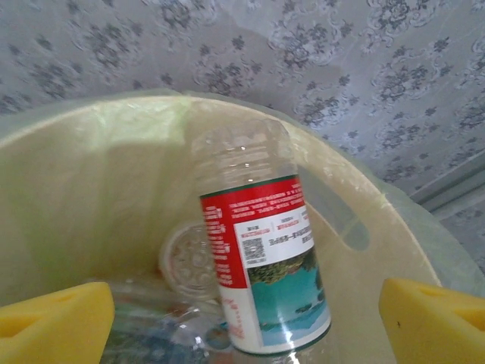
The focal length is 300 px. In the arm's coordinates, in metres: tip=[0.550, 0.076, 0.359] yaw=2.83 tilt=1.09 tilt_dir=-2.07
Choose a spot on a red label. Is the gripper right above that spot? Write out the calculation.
Red label: pixel (231, 258)
Where the gripper would land: (171, 352)
Offset right in the image ≈ 0.012 m
Offset up in the image ≈ 0.034 m
Image right, in the arm's axes = (cos(yaw), sin(yaw)) = (cos(2.83), sin(2.83)) = (-0.952, 0.307)
Image up, in the arm's axes = (-sin(yaw), cos(yaw)) = (-0.307, -0.952)
Move = offset right × image right + offset up × image up = 0.012 × (-0.952, 0.307) + 0.034 × (-0.307, -0.952) = (-0.022, -0.029) m
New position = tip + move = (0.550, 0.076) + (-0.022, -0.029) = (0.528, 0.047) m
Length of the move = √((-0.022)² + (-0.029)²) = 0.036 m
Lined up (within 0.02 m)? 0.036 ≥ 0.02, so no
